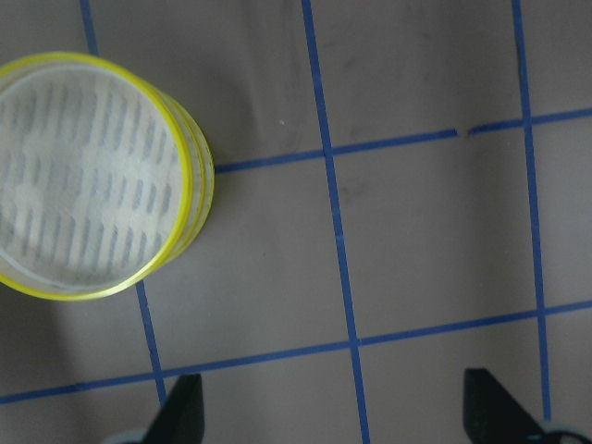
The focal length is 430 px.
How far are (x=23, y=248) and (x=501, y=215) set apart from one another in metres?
0.52

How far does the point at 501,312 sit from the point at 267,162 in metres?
0.34

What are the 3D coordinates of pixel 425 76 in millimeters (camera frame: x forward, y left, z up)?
(483, -141, 162)

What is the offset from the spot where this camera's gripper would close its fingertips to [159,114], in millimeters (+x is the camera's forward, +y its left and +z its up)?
(233, 141, 157)

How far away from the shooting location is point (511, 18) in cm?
47.6

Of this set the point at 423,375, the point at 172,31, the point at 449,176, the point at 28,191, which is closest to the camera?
the point at 28,191

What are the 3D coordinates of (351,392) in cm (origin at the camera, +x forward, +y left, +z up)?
(54.3, -6.4, -22.1)

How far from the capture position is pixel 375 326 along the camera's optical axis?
0.53m

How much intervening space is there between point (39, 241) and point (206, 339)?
0.22 m

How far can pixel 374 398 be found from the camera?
1.791ft

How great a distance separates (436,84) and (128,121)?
33.2 cm

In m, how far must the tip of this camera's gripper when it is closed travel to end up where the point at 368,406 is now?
0.43

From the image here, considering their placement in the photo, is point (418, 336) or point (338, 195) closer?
point (338, 195)

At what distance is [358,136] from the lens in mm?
491

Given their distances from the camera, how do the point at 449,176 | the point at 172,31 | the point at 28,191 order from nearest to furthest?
the point at 28,191 → the point at 172,31 → the point at 449,176

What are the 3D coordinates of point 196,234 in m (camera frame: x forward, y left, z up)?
(0.464, 0.114, -0.017)

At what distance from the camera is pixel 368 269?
0.52 meters

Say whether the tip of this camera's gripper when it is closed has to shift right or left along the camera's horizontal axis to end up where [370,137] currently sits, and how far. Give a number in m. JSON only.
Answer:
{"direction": "right", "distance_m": 0.068}

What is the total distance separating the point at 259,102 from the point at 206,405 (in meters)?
0.38

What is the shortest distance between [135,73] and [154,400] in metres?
0.39

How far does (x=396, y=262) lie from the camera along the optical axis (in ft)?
1.70

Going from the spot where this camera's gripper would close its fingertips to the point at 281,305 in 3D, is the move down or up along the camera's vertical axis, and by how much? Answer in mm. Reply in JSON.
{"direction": "down", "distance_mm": 45}

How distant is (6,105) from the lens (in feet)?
1.27

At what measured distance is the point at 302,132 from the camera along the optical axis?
0.49 m

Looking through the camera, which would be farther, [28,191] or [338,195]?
[338,195]

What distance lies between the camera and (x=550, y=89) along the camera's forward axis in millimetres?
491

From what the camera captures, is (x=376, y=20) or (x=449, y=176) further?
(x=449, y=176)
